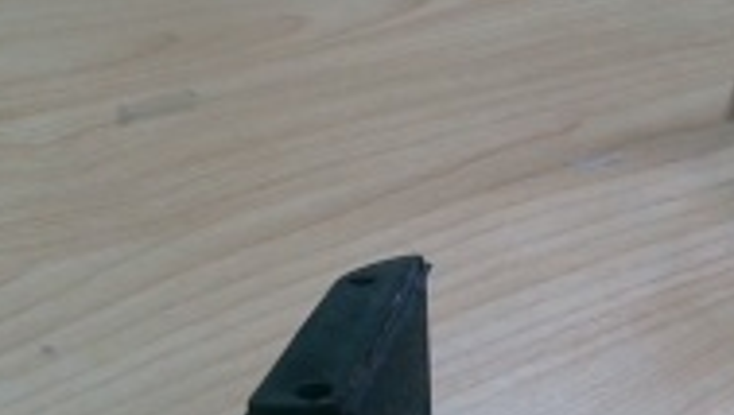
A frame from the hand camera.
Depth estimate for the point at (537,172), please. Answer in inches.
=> Around 9.4 inches.
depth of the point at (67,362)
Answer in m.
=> I'd estimate 0.182 metres.
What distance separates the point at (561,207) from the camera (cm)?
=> About 22.7 centimetres from the camera.
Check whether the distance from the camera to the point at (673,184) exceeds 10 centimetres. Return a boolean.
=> True
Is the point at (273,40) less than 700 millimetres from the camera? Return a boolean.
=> True
